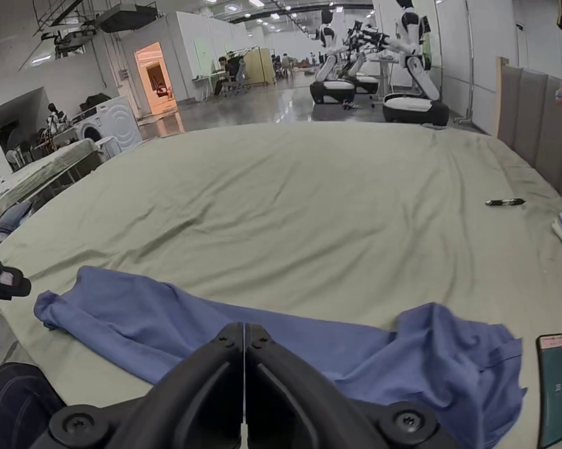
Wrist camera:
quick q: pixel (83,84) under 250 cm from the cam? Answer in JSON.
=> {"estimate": false}
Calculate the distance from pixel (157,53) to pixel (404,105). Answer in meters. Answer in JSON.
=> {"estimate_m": 7.502}
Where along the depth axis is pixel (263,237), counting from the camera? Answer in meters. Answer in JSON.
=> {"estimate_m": 0.404}
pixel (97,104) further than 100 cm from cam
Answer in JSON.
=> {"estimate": true}
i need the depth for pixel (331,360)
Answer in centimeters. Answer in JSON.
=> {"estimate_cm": 21.3}
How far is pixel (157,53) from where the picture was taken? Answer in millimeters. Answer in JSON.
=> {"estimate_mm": 5559}
